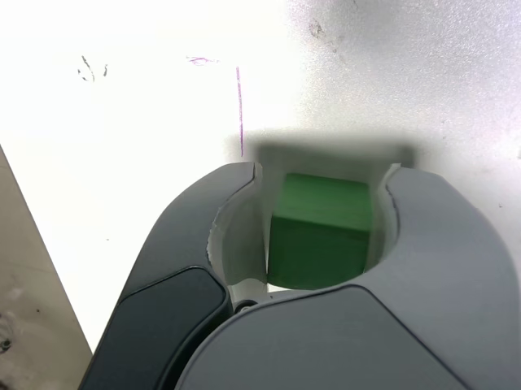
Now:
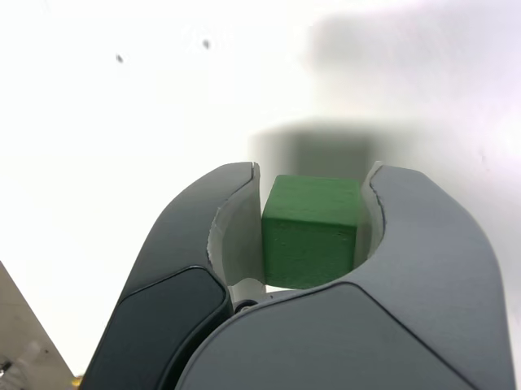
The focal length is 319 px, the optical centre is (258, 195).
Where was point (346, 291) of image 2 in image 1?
on the gripper
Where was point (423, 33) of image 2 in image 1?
out of view
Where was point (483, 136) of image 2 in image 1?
out of view
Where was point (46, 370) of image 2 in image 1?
[35, 327]
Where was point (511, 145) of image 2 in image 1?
out of view
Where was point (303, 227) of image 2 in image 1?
moved
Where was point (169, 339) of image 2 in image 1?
on the gripper
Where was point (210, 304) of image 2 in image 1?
on the gripper
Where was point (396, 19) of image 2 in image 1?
out of view
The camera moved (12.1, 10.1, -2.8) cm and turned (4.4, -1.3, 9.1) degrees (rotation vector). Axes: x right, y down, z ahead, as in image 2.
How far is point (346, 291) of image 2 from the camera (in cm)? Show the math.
Match in image 1: it moves with the camera, so can't triangulate
Depth ≈ 6.1 cm
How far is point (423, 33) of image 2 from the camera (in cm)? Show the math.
Match in image 1: out of view, so can't triangulate
Depth ≈ 16.0 cm
